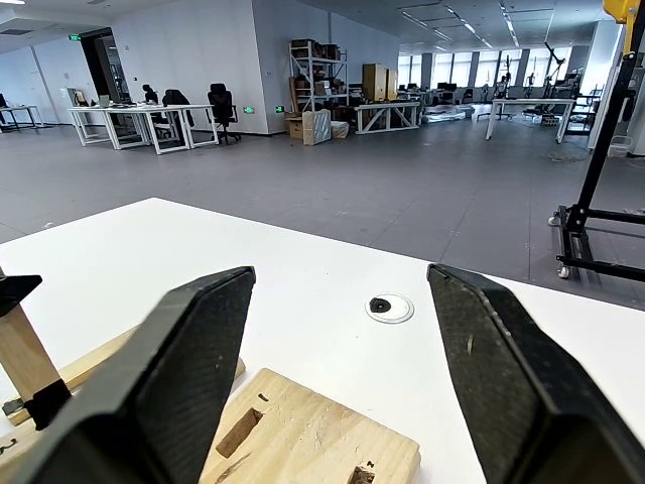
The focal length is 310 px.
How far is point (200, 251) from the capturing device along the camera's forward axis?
519mm

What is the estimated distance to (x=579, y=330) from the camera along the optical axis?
0.32m

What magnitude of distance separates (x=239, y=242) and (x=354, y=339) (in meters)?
0.31

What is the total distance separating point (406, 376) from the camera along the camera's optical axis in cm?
28.2

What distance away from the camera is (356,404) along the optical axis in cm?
25.8

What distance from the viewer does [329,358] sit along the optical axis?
30.4 centimetres

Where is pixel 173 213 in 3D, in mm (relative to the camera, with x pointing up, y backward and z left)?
(99, -693, 367)

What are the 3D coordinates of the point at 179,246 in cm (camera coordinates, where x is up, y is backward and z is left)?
(1.8, -53.8, 27.4)

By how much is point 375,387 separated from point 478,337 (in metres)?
0.23

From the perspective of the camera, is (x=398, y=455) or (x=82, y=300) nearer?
(x=398, y=455)

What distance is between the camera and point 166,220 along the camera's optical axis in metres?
0.66

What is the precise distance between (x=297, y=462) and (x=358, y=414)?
0.167 ft

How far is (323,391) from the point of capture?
270mm

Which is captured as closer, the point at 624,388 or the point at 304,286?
the point at 624,388

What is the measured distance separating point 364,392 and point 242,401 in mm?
103

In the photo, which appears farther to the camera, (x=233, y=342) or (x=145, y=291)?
(x=145, y=291)

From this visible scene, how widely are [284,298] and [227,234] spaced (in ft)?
0.83

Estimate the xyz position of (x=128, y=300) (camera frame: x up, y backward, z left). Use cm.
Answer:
(-5.8, -40.2, 27.2)

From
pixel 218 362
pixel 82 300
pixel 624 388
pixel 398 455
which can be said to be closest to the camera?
pixel 218 362

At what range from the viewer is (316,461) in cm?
19.5

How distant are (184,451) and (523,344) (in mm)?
70

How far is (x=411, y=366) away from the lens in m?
0.29

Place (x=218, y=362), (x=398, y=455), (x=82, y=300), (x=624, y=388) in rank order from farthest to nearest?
(x=82, y=300)
(x=624, y=388)
(x=398, y=455)
(x=218, y=362)
